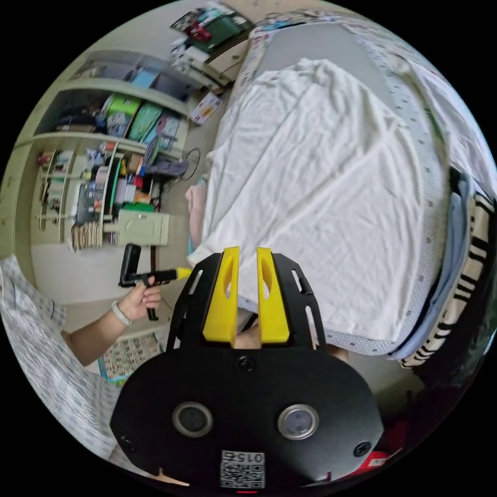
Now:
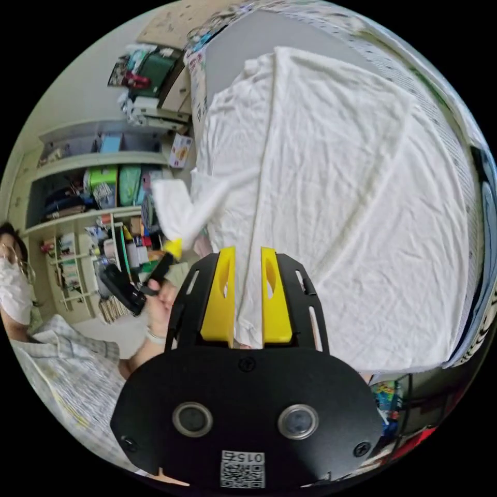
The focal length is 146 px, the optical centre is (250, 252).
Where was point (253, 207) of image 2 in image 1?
[256, 159]
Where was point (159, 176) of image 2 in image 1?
[176, 124]
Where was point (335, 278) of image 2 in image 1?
[300, 222]
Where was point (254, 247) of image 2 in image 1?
[244, 189]
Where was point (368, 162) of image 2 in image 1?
[345, 153]
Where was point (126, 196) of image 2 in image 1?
[137, 131]
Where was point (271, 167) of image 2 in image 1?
[280, 137]
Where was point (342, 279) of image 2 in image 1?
[306, 224]
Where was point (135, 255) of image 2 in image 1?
[122, 191]
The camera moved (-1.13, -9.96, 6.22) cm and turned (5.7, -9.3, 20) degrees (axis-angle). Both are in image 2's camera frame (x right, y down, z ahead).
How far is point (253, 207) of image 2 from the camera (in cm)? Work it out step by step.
In image 1: (256, 159)
Lens distortion: too large to triangulate
Depth by eye: about 25.7 cm
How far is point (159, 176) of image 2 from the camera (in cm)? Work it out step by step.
In image 1: (176, 124)
Lens distortion: too large to triangulate
Depth by eye: about 150.1 cm
